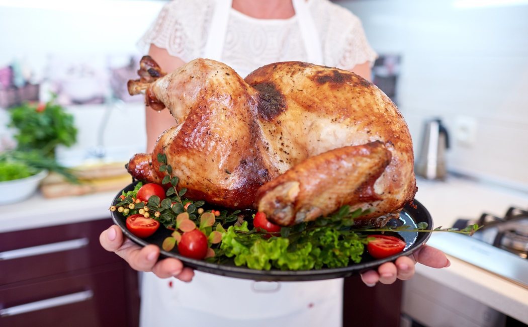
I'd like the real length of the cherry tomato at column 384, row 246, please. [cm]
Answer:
~4.9 cm
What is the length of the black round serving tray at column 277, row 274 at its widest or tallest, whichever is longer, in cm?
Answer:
~34.2 cm
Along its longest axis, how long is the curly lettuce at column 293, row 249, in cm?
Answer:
~17.1 cm
